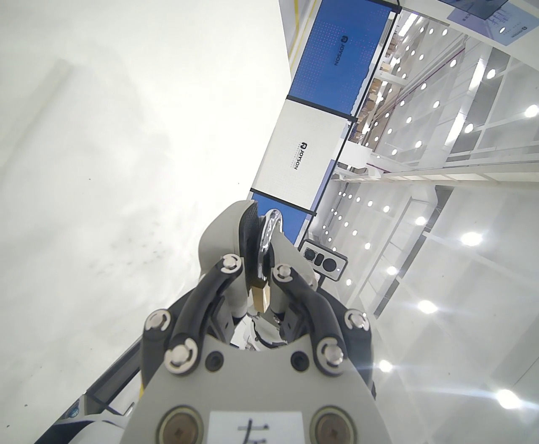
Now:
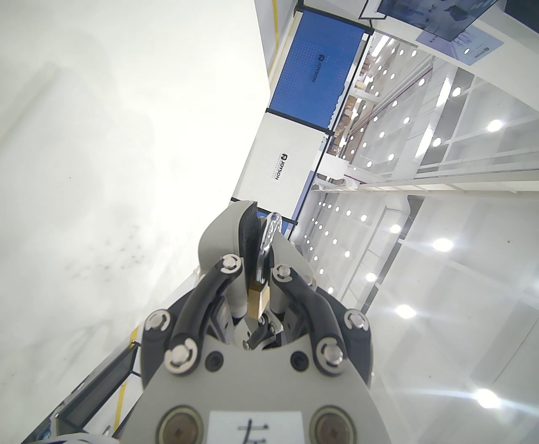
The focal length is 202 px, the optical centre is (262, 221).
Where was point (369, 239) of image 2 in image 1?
[392, 231]
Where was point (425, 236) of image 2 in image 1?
[452, 229]
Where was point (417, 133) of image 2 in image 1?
[447, 119]
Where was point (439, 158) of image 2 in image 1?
[471, 145]
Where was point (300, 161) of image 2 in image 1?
[321, 150]
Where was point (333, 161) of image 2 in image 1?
[355, 149]
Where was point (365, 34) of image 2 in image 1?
[392, 13]
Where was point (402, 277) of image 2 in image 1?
[426, 271]
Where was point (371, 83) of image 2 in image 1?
[397, 65]
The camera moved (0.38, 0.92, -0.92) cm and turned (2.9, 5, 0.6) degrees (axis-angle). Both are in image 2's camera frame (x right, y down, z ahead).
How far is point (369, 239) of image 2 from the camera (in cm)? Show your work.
In image 1: (392, 231)
Lens distortion: small
Without the rotation = (392, 231) rotated by (-2.9, -5, -0.6) degrees = (369, 239)
Disparity in x = 369 - 369 = 0 px, too small to triangulate
Depth: about 549.0 cm
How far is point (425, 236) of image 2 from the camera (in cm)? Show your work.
In image 1: (452, 229)
Lens distortion: too large to triangulate
Depth: about 457.1 cm
